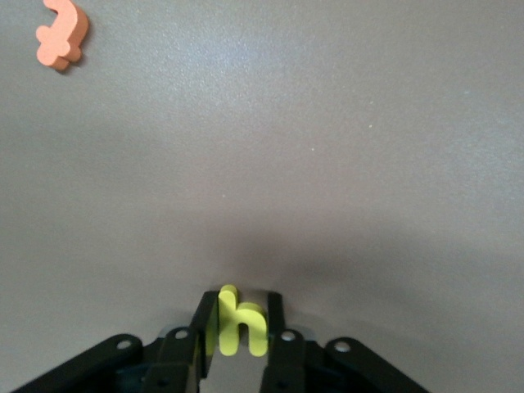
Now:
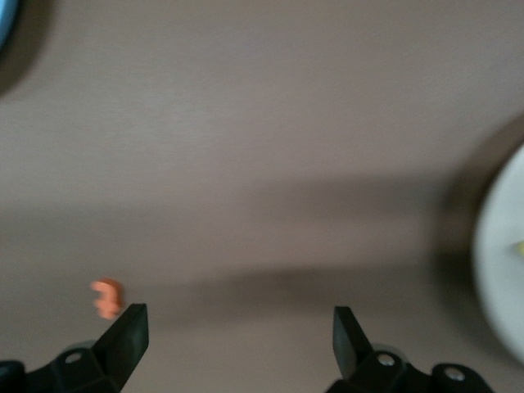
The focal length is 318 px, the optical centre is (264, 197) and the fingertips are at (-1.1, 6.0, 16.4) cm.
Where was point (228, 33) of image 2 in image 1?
out of view
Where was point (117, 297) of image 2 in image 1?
[81, 37]
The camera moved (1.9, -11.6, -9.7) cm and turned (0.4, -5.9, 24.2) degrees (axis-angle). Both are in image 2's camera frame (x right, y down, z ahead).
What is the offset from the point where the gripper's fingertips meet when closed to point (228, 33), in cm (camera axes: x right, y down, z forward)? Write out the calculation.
In image 1: out of view, so can't triangulate
Estimated depth ≈ 21.7 cm
Right of the camera = (x - centre x) * depth / focal length = (228 - 264) * 21.7 / 318 = -2.5 cm
Down from the camera = (y - centre y) * depth / focal length = (33 - 197) * 21.7 / 318 = -11.2 cm
Offset = (right, down, depth) - fingertips = (-2.5, -11.2, 21.7) - (-1.1, 6.0, 16.4) = (-1.4, -17.2, 5.3) cm
Between the fingers? no
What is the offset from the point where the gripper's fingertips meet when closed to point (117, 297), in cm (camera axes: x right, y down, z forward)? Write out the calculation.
In image 1: (81, 37)
Lens distortion: small
Corrected for the turn = (81, 37) rotated by (-0.4, 5.9, -24.2) degrees = (77, 126)
Shift in y = 126 - 297 = -171 px
Pixels from centre = 126 - 197 = -71 px
Depth = (focal length * move down - pixels from centre * move ahead) / shift = (318 * (-11.6) - (-71) * (-9.7)) / (-171) = (-3688.8 - 688.7) / (-171) = -4377.5 / (-171) = 25.6 cm
Right of the camera = (x - centre x) * depth / focal length = (117 - 264) * 25.6 / 318 = -11.8 cm
Down from the camera = (y - centre y) * depth / focal length = (297 - 197) * 25.6 / 318 = 8.1 cm
Offset = (right, down, depth) - fingertips = (-11.8, 8.1, 25.6) - (-1.1, 6.0, 16.4) = (-10.7, 2.1, 9.2) cm
Between the fingers? no
